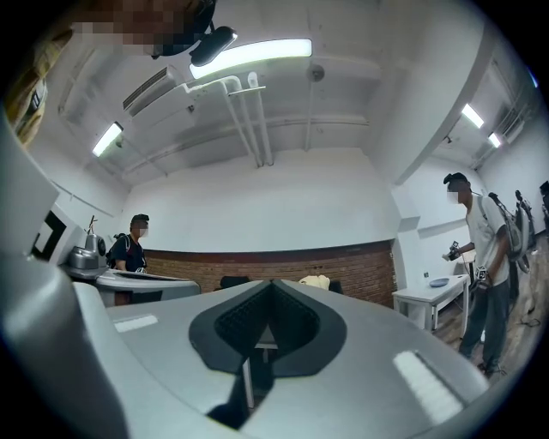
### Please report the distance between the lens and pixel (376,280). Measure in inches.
Around 53.4 inches

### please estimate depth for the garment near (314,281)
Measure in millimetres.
Around 574 millimetres

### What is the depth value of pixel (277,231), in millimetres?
Around 1628 millimetres

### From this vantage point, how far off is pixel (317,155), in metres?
Around 2.019 metres

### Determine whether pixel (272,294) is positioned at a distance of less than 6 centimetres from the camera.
No

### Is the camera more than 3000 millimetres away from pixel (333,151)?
No

